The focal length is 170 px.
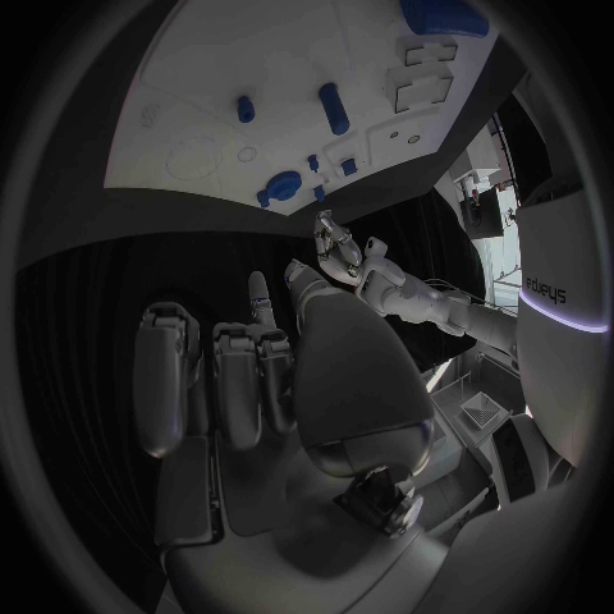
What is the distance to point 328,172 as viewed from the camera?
27.7cm

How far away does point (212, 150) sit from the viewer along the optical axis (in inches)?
5.49

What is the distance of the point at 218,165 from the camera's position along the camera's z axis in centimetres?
16.6

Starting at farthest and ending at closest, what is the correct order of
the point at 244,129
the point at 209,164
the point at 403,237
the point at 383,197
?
the point at 403,237
the point at 383,197
the point at 209,164
the point at 244,129

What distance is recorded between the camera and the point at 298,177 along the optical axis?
0.823ft

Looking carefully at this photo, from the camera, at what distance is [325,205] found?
46.6 centimetres

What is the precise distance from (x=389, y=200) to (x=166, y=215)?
28.20 inches

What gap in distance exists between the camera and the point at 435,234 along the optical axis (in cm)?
113.5

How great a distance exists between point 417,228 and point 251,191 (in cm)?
136.1

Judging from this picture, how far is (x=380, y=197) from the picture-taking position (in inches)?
21.01

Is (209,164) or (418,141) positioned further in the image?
(418,141)

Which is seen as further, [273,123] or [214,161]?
[214,161]

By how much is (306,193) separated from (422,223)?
1277mm

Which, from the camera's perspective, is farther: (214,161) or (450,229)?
(450,229)

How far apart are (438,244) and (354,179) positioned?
1.307 m

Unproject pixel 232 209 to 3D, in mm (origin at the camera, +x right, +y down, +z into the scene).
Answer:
(-135, -148, 291)

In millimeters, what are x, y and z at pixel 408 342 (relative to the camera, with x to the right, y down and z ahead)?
(759, 206, 1085)

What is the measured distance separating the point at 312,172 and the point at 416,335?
47.27 inches

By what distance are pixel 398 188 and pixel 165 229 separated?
638 millimetres

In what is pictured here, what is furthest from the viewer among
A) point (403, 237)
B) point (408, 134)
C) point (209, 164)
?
point (403, 237)

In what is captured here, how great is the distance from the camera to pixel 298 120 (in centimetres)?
13.1

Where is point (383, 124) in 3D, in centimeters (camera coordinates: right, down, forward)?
(10.9, -19.8, 16.8)

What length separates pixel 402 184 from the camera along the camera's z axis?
433mm
